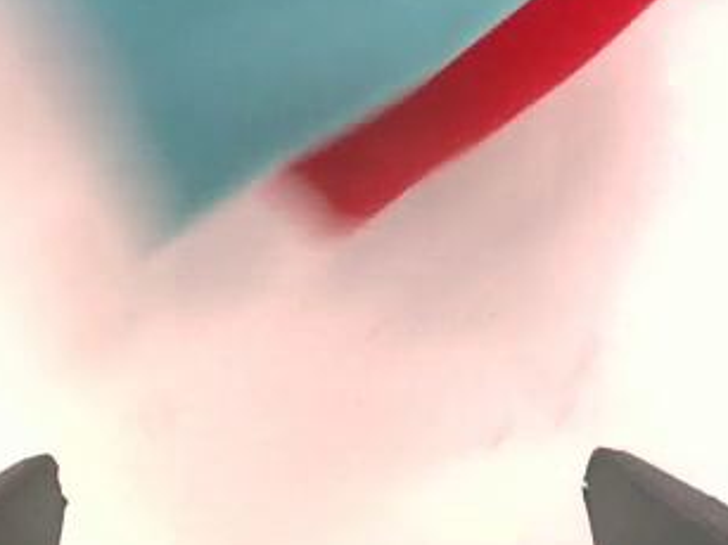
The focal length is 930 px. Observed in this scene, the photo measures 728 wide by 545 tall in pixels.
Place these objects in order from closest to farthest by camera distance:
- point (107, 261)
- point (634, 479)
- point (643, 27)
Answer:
point (634, 479) → point (643, 27) → point (107, 261)

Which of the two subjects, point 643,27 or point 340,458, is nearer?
point 643,27

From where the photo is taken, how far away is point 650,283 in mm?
208

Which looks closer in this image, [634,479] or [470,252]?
[634,479]

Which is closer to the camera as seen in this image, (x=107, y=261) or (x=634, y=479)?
(x=634, y=479)

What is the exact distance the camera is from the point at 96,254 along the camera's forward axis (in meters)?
0.221

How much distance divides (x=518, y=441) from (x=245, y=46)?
0.366 feet

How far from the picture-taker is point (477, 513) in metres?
0.232

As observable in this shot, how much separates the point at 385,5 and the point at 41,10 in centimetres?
7.5

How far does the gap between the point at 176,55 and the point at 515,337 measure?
9.8 cm

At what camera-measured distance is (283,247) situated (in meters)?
0.215

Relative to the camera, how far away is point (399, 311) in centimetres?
21.7

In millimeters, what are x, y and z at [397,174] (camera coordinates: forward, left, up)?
(205, -7, 21)

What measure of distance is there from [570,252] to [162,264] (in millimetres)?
94

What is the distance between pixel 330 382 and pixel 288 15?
0.085m

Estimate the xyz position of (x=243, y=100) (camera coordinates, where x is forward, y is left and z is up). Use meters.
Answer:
(0.205, 0.027, 0.037)

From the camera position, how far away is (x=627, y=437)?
22.1cm

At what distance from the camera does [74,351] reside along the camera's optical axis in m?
0.230

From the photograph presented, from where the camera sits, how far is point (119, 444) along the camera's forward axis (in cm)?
23.7

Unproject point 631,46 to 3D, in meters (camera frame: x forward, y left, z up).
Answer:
(0.193, -0.054, 0.045)

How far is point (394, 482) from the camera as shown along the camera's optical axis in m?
0.232

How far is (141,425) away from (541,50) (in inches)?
5.20

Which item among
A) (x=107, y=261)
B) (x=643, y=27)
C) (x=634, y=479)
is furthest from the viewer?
(x=107, y=261)
